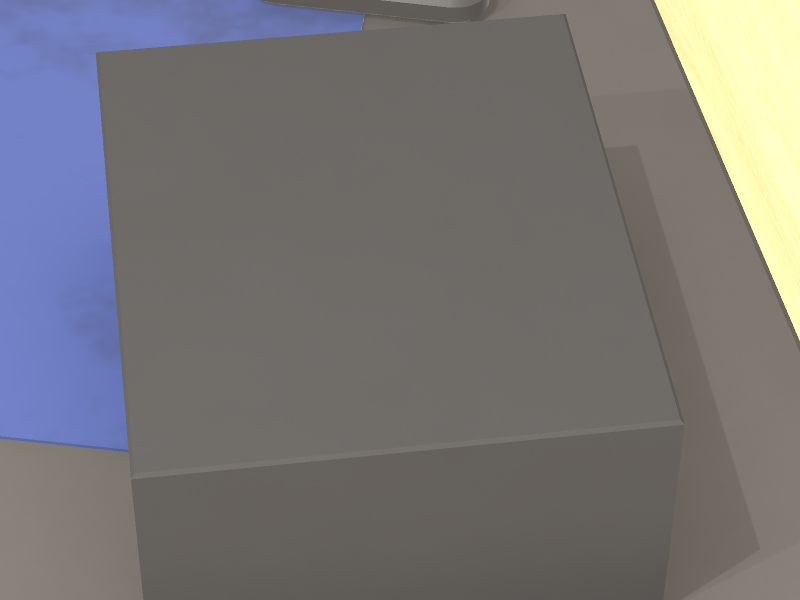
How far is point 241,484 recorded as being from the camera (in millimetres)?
515

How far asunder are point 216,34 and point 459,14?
0.07 m

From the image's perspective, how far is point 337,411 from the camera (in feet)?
1.71

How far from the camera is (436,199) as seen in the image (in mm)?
567

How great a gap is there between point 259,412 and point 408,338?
0.04 metres

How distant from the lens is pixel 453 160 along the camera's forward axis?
22.69 inches

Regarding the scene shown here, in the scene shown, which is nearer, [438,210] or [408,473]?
[408,473]

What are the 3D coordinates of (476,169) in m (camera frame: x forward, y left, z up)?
(0.574, -0.017, 0.029)

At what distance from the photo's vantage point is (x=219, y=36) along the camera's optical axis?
0.70 m

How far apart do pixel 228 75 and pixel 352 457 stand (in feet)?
0.40

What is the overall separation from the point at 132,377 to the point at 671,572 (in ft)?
0.43

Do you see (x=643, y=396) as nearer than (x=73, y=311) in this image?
Yes

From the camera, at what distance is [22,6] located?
712 millimetres

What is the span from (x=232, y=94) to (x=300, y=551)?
0.384 feet

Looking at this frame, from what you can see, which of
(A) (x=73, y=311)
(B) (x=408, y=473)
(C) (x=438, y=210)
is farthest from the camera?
(A) (x=73, y=311)

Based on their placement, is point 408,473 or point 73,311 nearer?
point 408,473

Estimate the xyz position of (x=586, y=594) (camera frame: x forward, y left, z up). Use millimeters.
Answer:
(556, -40, -64)

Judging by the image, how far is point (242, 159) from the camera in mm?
576

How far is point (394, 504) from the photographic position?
0.53 meters

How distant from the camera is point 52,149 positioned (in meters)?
0.67

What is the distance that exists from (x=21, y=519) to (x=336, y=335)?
0.10 m

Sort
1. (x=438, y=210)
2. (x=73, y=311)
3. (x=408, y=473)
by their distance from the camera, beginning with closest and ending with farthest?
(x=408, y=473) → (x=438, y=210) → (x=73, y=311)

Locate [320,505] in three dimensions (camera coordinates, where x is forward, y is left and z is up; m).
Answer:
(0.523, 0.016, -0.042)
